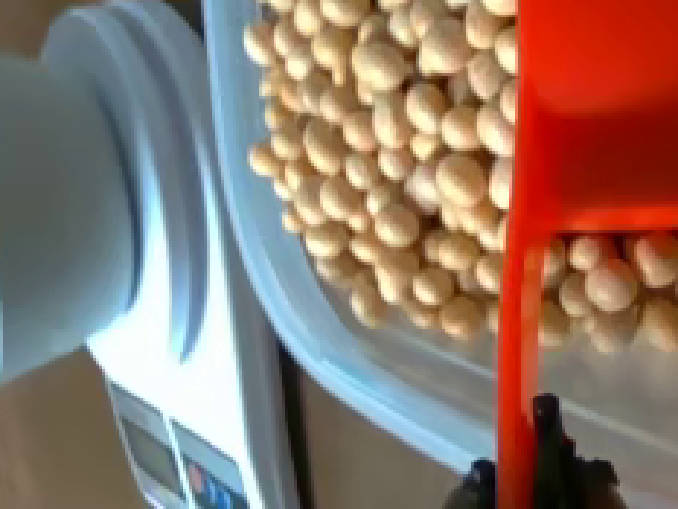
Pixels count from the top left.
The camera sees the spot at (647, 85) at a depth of 9.6 cm.
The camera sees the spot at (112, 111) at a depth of 32.6 cm.
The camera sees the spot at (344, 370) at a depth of 14.5 cm.
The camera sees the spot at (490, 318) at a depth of 13.1 cm.
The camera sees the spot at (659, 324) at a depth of 11.9 cm.
